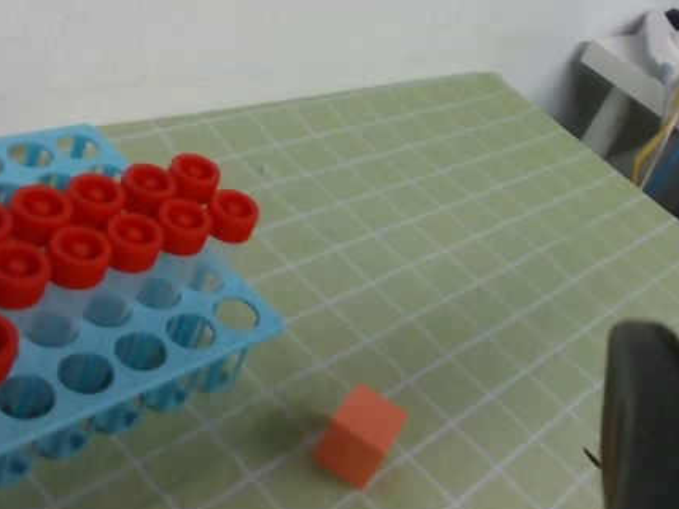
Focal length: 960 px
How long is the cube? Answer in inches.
2
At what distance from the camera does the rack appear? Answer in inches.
23
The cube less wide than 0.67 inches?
no
